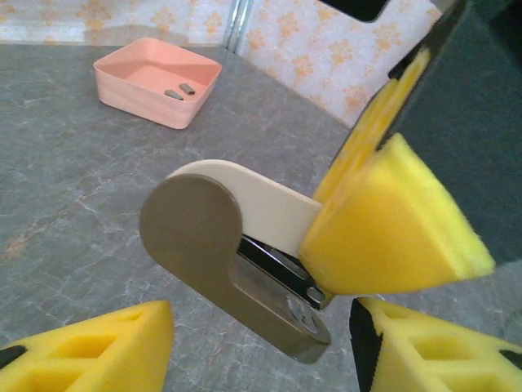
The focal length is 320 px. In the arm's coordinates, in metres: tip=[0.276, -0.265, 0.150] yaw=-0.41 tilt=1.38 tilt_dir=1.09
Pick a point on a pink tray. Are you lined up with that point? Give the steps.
Pink tray: pixel (143, 101)
Spot straight below the gripper: (261, 315)
Offset right in the picture: about -0.118 m
Offset up in the picture: about 0.328 m
Picture right, in the arm's axes = (cos(yaw), sin(yaw)) = (cos(-0.41), sin(-0.41)) = (0.917, -0.399)
Picture up, in the arm's axes = (-sin(yaw), cos(yaw)) = (0.399, 0.917)
Move = offset right * picture right + offset up * picture up = -0.118 * (0.917, -0.399) + 0.328 * (0.399, 0.917) = (0.023, 0.348) m
New position = tip + move = (0.276, -0.265) + (0.023, 0.348) = (0.299, 0.083) m
Length of the move = sqrt(0.023^2 + 0.348^2) = 0.349 m
Lined up (within 0.02 m)? 0.349 >= 0.02, so no
